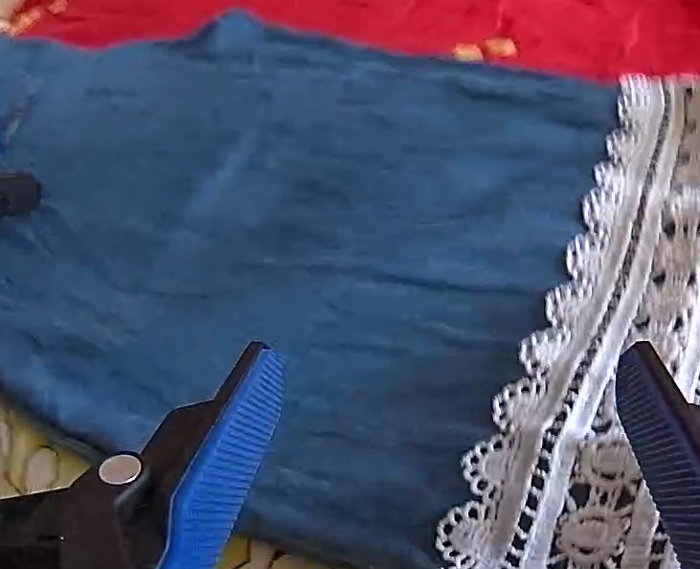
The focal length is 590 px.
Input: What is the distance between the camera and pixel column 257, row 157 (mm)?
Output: Close to 234 mm.
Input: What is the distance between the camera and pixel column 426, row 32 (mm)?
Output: Close to 303 mm.
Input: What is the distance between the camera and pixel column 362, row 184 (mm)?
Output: Close to 212 mm.
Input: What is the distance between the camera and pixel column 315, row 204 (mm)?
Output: Close to 212 mm.
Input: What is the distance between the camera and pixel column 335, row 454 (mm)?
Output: Close to 158 mm.
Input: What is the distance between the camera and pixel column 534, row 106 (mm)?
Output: Close to 218 mm.
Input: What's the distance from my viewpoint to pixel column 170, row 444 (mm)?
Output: Somewhere near 89 mm.
